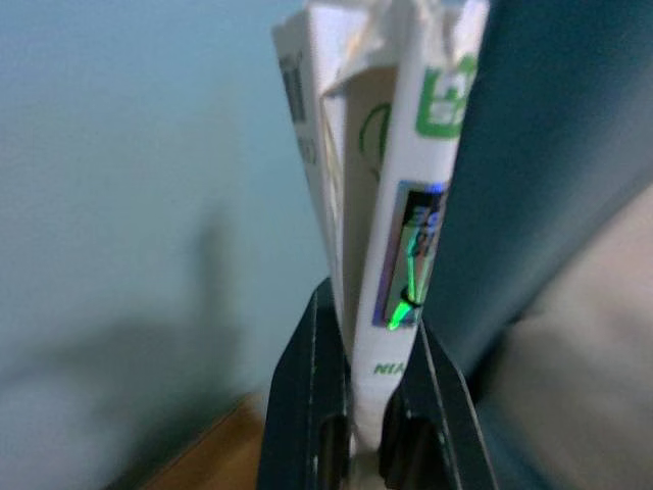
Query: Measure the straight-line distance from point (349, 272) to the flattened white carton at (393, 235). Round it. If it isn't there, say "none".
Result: 1 cm
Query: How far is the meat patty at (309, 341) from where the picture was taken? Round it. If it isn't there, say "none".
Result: none
